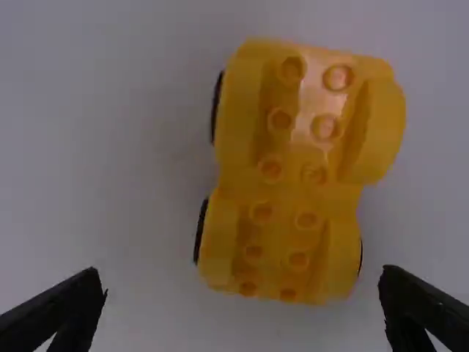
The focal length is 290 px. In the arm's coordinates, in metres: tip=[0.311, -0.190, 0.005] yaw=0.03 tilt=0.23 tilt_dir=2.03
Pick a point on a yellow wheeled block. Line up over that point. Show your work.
Yellow wheeled block: at (308, 121)
Where the gripper would land: (244, 269)
Gap right in the image ≈ 0.021 m
Gap up in the image ≈ 0.051 m
Image right, in the arm's axes = (cos(yaw), sin(yaw)) = (cos(0.03), sin(0.03)) = (1.000, 0.030)
Image up, in the arm's axes = (-sin(yaw), cos(yaw)) = (-0.030, 1.000)
Move = gap right × image right + gap up × image up = 0.021 × (1.000, 0.030) + 0.051 × (-0.030, 1.000) = (0.019, 0.052) m
New position = tip + move = (0.311, -0.190) + (0.019, 0.052) = (0.330, -0.138) m
Distance to move = √(0.019² + 0.052²) = 0.055 m
Lined up before moving (within 0.02 m)? 0.055 ≥ 0.02, so no
